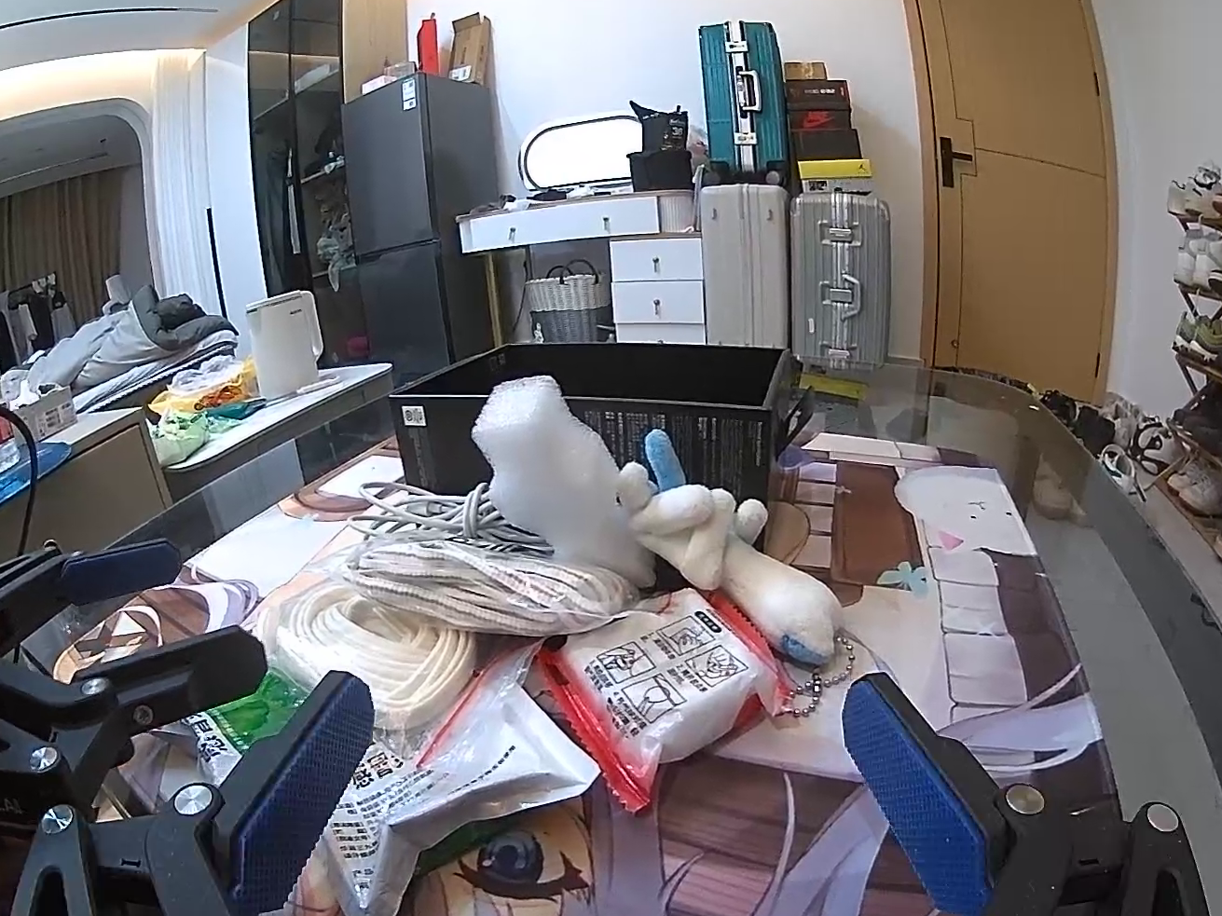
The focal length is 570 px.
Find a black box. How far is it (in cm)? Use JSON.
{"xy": [719, 452], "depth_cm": 20.5}
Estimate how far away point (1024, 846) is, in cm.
4.9
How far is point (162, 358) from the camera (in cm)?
138.9
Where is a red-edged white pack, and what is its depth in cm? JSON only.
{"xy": [646, 688], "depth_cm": 14.7}
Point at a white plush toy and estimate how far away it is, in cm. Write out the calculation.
Position in the image: (698, 527)
Edges: (625, 466), (838, 629)
Size in the image = √((838 - 625)² + (629 - 466)²) = 268 px
True size ≈ 8.9 cm
Distance = focal length · true size / size in the image = 570 · 8.9 / 268 = 18.9 cm
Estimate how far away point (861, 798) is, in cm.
13.0
